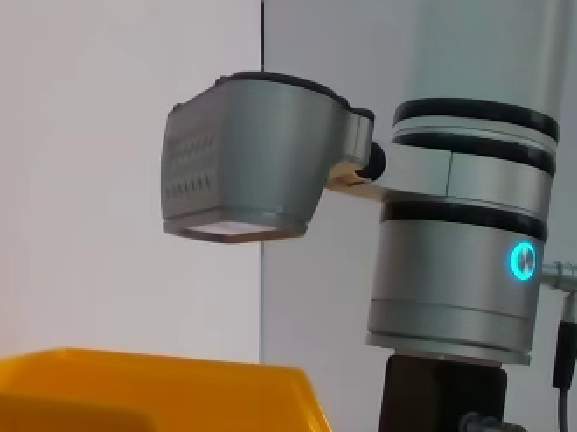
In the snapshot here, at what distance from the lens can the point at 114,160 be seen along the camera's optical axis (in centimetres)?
79.8

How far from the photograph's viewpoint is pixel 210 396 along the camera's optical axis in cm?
62.5

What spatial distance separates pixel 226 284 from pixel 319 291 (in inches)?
3.41

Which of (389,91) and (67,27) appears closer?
(67,27)

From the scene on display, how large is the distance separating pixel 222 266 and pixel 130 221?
0.454 feet

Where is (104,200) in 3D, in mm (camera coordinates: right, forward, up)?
(-132, 787, 11)

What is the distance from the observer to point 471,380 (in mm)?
353

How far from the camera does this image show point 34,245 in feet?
2.364

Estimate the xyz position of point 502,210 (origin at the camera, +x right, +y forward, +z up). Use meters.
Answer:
(0.071, 0.350, 0.002)

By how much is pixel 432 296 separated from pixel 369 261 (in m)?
0.599

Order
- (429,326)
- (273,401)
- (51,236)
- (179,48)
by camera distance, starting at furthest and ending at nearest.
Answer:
(179,48) > (51,236) > (273,401) > (429,326)

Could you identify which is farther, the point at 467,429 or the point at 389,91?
the point at 389,91

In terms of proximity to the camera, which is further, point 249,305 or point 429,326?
point 249,305

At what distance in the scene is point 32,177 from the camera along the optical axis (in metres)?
0.722

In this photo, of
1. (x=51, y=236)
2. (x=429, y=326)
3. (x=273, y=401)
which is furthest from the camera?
(x=51, y=236)

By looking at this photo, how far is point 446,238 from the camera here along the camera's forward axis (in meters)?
0.350

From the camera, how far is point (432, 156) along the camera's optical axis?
355 mm

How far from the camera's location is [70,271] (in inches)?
29.64

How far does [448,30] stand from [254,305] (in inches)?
25.24

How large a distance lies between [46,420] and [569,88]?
0.542 metres

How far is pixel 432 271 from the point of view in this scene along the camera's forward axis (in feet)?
1.146

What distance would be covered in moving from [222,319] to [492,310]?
1.969 ft

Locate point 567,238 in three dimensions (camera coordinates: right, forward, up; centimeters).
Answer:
(23.4, 88.1, -1.9)
